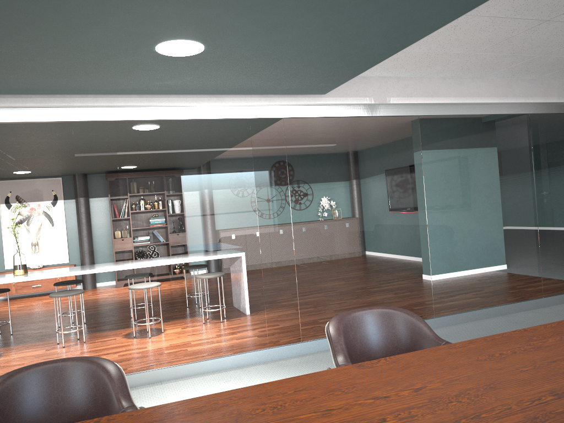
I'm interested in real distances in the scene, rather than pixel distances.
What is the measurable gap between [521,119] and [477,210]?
1024 mm

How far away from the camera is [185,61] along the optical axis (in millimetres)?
2722

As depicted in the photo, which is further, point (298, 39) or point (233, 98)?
point (233, 98)

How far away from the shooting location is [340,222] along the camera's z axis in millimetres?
4014

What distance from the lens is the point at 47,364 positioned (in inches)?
59.3

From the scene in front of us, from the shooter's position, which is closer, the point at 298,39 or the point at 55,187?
the point at 298,39

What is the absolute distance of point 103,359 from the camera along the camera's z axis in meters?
1.54

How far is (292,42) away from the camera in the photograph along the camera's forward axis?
2.55m

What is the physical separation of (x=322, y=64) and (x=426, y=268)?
2.16m

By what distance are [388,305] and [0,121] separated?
126 inches

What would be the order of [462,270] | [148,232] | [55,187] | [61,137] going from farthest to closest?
[55,187] → [61,137] → [462,270] → [148,232]

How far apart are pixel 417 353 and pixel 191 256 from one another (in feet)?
7.79

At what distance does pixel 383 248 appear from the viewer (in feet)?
13.6

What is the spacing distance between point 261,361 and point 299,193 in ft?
4.40

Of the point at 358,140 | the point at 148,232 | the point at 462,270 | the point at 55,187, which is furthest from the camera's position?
the point at 55,187

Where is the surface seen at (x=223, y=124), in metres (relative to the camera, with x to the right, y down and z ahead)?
(-0.44, -0.66, 3.70)

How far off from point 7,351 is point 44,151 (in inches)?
87.8

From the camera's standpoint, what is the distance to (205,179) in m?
3.64

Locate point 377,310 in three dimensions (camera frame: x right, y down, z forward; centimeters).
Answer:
(37, 38, 189)

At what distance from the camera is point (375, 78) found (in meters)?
4.04

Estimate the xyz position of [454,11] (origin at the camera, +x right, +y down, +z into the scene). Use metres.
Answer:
(0.81, -0.94, 2.30)

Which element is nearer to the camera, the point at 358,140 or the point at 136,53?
the point at 136,53

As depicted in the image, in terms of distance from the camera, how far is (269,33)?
2397 millimetres
